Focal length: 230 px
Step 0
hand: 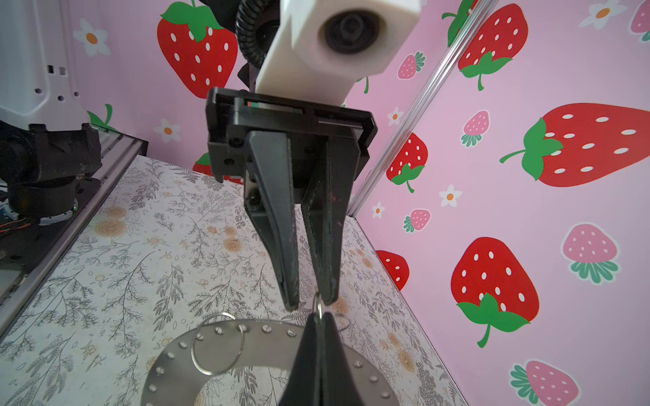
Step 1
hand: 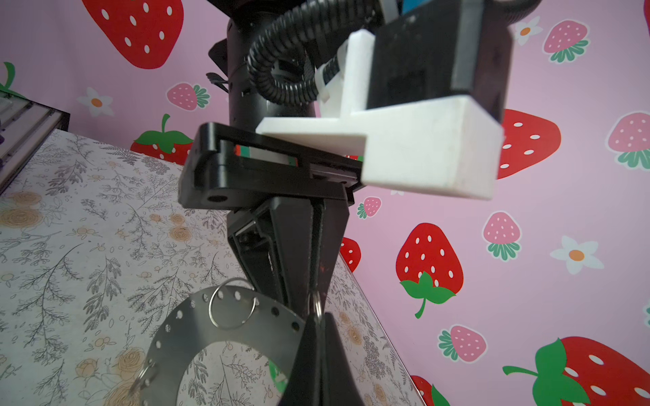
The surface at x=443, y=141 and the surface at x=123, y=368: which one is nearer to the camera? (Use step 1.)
the surface at x=443, y=141
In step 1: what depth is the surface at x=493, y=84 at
I'd estimate 5.6 cm.
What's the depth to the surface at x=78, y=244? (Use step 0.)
The depth is 34.1 cm.
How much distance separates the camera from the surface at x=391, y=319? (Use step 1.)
I'd say 62.3 cm.
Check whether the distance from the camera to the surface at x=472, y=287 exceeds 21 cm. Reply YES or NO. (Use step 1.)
YES
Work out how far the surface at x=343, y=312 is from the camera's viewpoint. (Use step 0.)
I'd estimate 49.6 cm.
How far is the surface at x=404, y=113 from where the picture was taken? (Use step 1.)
Roughly 5.8 cm from the viewpoint.
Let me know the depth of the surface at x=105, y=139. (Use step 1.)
About 57.5 cm from the camera.
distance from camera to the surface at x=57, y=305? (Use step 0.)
Approximately 27.8 cm.
